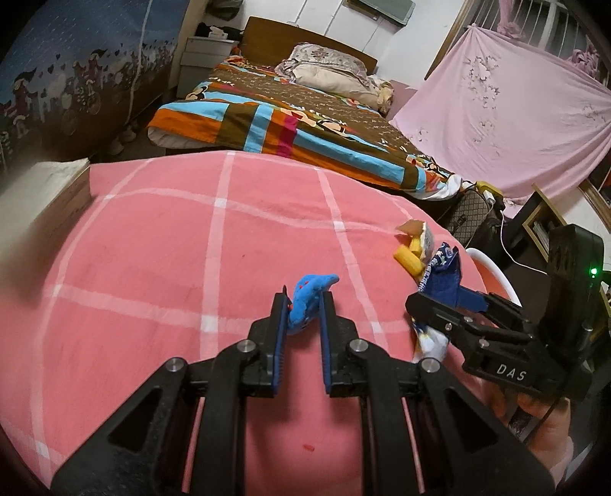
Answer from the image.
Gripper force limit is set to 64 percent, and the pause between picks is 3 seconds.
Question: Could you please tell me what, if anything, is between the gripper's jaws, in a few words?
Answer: A small bright blue object.

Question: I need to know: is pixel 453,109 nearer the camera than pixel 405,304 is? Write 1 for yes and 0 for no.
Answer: 0

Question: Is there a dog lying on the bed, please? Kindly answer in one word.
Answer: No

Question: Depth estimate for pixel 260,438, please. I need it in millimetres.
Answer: 80 mm

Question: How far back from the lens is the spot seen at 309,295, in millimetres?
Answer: 117 mm

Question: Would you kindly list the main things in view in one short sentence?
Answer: I can see a table with a checked cloth, a bed with a striped cover, a pale pink curtain, black gripper jaws, a second black device and a few small items.

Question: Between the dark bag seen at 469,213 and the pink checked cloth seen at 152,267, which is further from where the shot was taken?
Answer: The dark bag

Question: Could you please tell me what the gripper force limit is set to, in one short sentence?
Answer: The gripper force limit is set to 64 percent.

